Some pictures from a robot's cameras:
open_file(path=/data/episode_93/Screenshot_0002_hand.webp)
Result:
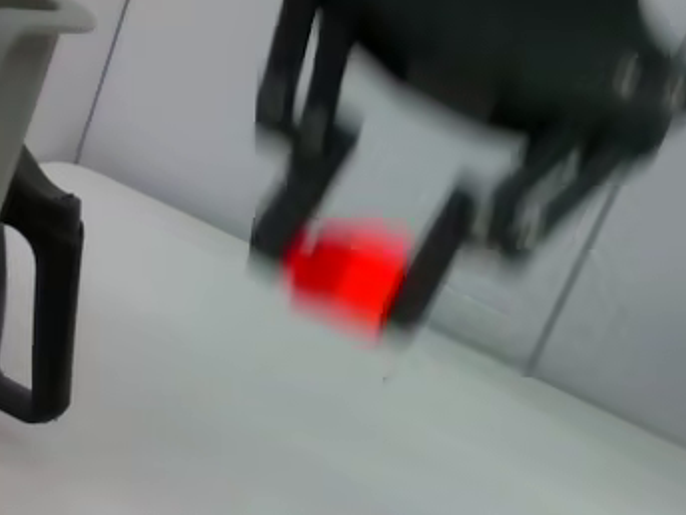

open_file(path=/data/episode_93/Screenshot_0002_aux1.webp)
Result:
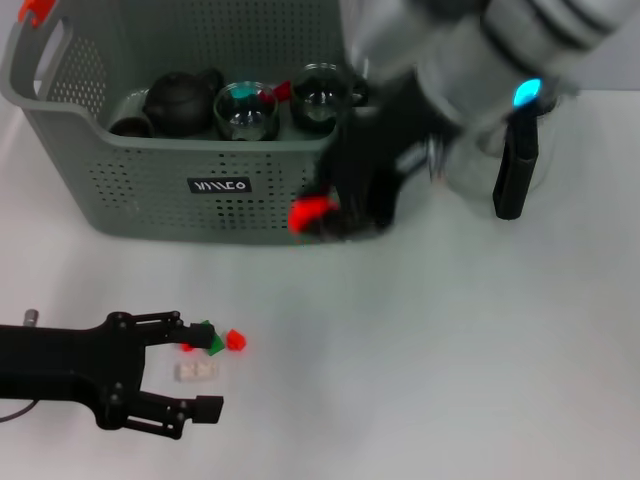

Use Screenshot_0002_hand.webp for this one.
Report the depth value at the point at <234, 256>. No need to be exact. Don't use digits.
Eighty-seven centimetres.
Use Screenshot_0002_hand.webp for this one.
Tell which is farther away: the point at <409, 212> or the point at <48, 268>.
The point at <409, 212>.
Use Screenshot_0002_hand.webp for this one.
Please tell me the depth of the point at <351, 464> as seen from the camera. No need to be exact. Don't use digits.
Sixty-one centimetres.
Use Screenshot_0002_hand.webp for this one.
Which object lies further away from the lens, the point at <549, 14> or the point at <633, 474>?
The point at <633, 474>.
